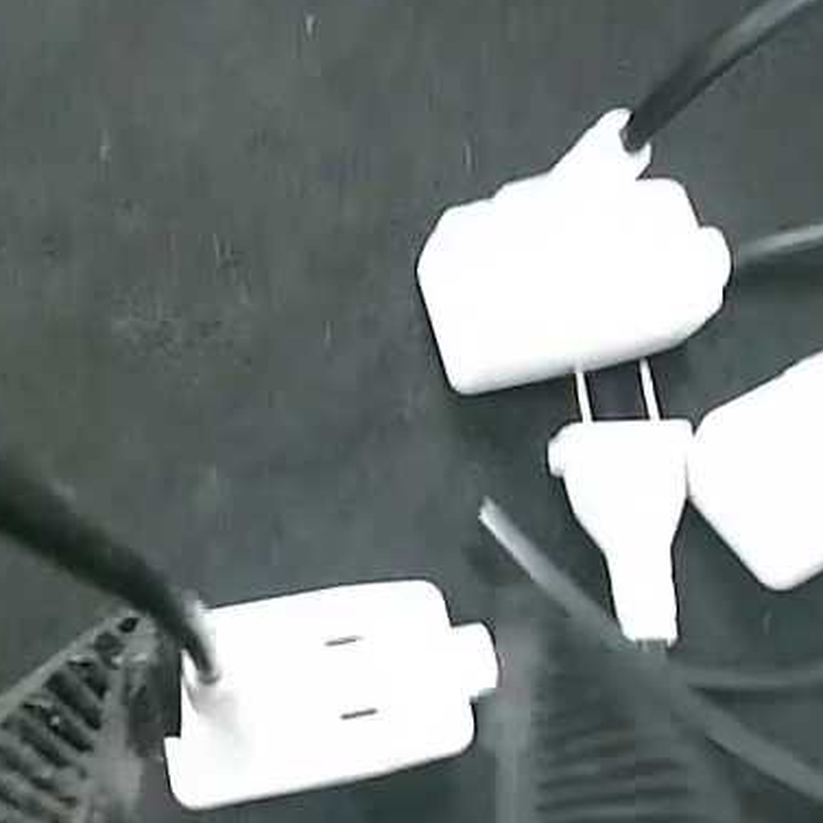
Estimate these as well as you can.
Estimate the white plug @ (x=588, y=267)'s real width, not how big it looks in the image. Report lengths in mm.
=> 37 millimeters wide.
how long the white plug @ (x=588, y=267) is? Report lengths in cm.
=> 5.2 centimeters.
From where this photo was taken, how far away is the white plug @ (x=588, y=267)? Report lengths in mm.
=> Roughly 176 millimeters.
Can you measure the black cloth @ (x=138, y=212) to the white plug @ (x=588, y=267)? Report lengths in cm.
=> Looks like 8.8 centimeters.
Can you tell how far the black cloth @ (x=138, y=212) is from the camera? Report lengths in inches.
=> Roughly 7.8 inches.
